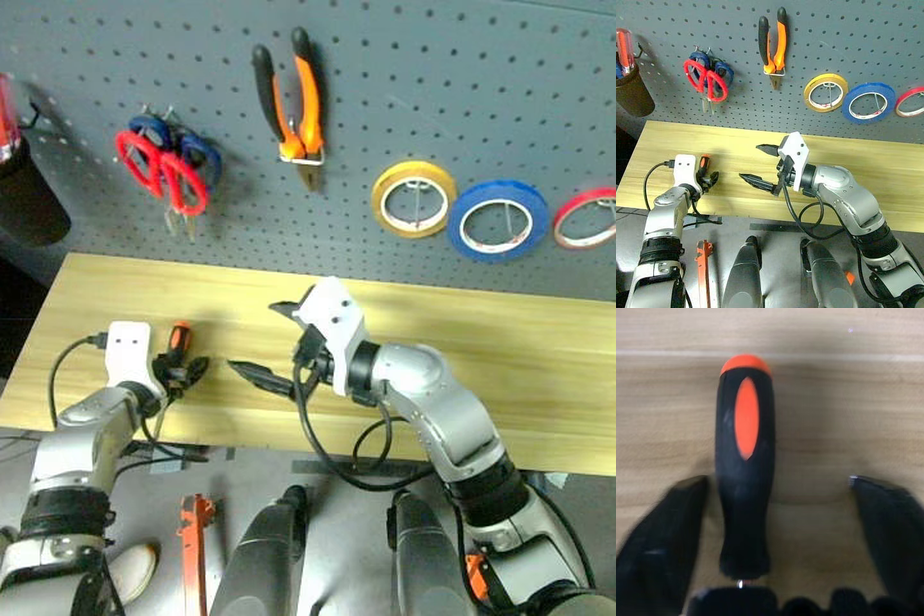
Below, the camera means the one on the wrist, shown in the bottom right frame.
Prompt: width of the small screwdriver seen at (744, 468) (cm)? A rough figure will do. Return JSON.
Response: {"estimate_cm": 2}

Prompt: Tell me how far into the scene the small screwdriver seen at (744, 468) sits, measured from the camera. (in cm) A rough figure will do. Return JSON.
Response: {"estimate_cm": 9}

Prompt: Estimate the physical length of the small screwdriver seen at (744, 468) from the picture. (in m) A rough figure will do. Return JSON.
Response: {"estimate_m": 0.09}

